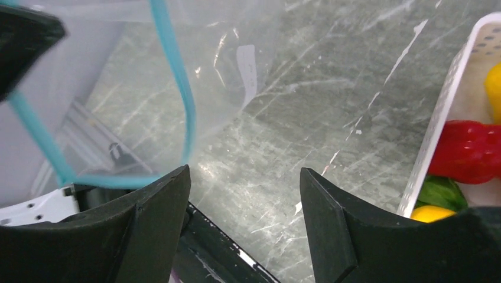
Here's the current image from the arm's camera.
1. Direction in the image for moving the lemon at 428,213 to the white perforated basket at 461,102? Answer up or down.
up
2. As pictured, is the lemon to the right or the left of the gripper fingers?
right
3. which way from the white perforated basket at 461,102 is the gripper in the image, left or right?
left
